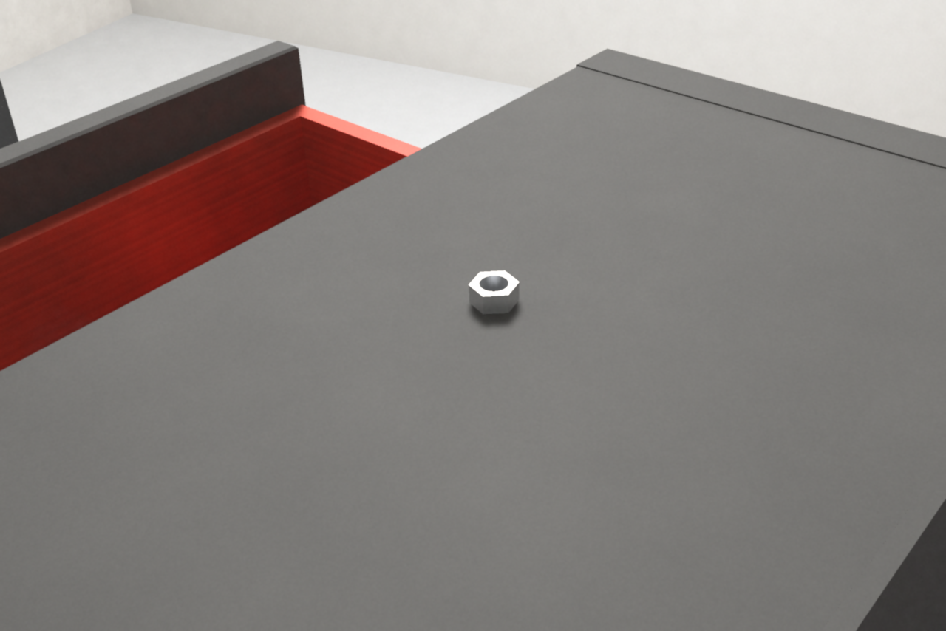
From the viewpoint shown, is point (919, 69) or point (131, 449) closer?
point (131, 449)

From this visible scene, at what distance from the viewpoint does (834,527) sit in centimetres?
18.2

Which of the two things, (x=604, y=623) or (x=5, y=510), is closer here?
(x=604, y=623)

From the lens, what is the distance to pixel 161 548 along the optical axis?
0.183 meters

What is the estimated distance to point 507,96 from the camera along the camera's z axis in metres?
3.493

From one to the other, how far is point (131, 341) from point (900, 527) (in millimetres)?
157

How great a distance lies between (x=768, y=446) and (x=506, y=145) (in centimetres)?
13.6

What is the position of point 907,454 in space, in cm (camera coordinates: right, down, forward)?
(7.9, 2.5, 19.6)

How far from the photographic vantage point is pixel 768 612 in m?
0.168

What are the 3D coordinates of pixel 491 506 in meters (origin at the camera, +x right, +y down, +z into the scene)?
(0.003, 0.033, 0.189)

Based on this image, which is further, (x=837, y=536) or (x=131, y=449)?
(x=131, y=449)

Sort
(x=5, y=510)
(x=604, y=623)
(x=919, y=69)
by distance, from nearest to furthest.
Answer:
(x=604, y=623), (x=5, y=510), (x=919, y=69)

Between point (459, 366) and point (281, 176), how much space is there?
235 millimetres

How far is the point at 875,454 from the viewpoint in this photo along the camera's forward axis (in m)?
0.197

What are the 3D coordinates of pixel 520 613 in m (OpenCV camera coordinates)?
(0.007, 0.047, 0.169)

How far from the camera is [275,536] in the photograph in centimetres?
18.4

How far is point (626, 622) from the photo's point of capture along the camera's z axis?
167 mm

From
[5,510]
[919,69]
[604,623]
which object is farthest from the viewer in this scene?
[919,69]

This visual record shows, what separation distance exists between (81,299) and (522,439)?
0.233m

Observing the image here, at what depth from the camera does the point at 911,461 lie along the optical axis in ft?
0.639

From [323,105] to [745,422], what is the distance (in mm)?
3389

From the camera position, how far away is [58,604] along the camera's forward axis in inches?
6.83

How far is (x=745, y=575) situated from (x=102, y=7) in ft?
14.364
